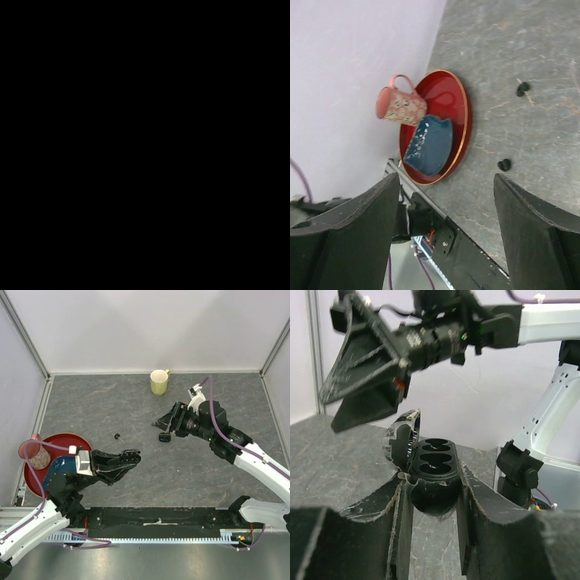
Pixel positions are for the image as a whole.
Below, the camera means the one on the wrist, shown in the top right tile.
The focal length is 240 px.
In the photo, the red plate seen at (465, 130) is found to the right of the gripper.
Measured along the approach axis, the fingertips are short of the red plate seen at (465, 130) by 273 millimetres.
